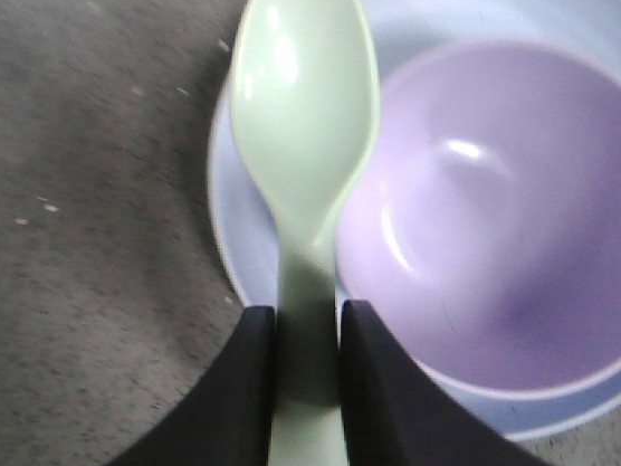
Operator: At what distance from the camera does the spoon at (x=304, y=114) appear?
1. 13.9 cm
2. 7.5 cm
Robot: 1
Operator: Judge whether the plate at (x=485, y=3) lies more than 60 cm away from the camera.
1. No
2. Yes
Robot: 1
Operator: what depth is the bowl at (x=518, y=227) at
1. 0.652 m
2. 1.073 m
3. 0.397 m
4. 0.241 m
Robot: 4
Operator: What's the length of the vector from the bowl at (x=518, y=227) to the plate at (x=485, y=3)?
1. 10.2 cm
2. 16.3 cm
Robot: 1
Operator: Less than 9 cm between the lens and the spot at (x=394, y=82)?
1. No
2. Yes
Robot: 1
